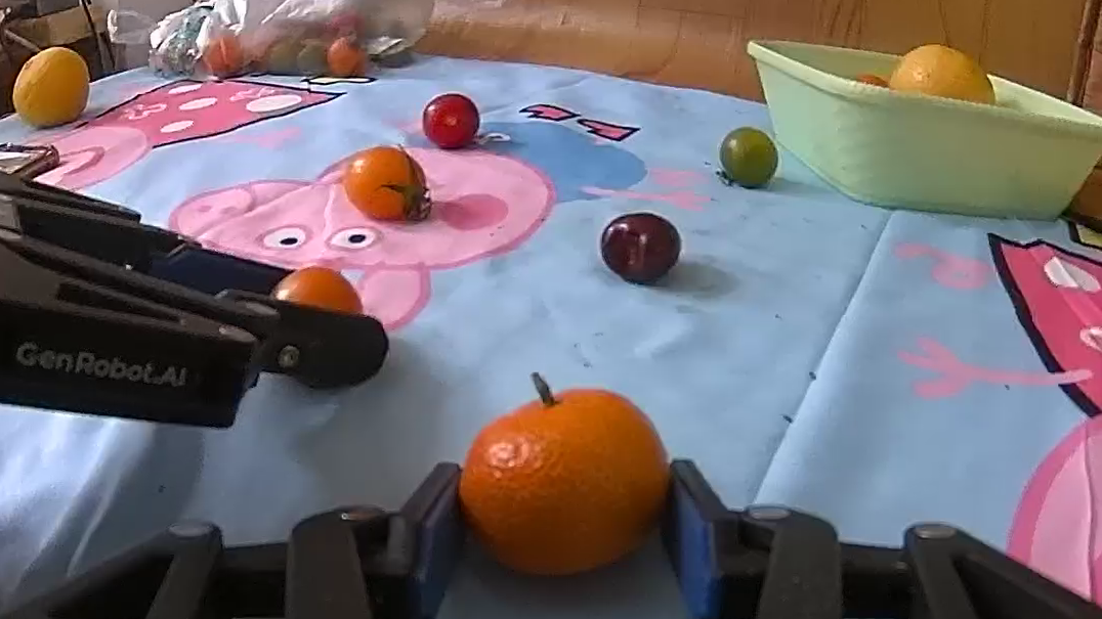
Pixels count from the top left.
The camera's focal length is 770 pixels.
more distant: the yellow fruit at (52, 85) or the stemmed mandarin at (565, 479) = the yellow fruit
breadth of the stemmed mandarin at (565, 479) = 3.5 centimeters
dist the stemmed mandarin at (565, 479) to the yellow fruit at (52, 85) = 54.5 centimeters
